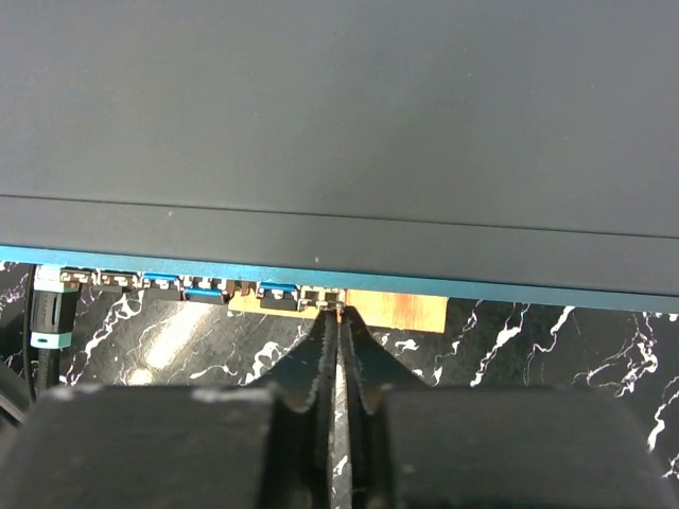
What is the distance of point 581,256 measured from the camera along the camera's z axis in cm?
11.3

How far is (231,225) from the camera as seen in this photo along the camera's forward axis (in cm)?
12.2

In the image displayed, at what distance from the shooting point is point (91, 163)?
0.127 metres

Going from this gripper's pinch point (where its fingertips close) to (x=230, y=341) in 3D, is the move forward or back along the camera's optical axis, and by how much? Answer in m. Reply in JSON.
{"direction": "forward", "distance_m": 0.290}

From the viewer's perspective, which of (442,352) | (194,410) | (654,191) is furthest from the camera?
(442,352)

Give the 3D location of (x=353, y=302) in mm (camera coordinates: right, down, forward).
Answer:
(10, 45, 425)

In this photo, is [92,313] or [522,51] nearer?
[522,51]

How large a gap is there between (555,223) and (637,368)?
0.408 meters

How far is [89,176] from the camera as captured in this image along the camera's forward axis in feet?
0.415

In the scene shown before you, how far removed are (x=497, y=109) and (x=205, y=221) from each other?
90 mm

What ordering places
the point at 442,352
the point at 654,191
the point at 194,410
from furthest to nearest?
the point at 442,352 → the point at 654,191 → the point at 194,410

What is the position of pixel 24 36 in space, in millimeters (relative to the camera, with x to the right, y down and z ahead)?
(-102, -71, 131)

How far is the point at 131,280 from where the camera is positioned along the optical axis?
13.5 cm

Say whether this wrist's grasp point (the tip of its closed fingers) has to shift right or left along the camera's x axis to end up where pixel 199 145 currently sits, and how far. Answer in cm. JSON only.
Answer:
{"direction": "left", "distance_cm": 4.1}

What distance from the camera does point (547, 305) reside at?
0.427 meters

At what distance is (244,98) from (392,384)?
0.306 ft

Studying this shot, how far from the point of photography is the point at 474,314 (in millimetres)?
430

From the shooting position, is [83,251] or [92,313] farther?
[92,313]

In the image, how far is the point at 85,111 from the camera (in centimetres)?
12.8

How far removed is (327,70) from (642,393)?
47.1 cm

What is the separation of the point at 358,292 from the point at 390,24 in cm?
32.0

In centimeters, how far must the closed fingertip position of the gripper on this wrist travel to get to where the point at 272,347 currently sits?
30.6

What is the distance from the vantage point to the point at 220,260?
12.2 centimetres

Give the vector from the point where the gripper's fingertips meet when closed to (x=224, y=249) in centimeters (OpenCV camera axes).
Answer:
(-3.3, -2.2, -2.7)

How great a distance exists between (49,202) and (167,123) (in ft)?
0.145

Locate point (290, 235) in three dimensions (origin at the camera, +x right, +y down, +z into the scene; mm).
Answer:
(-15, -7, 120)
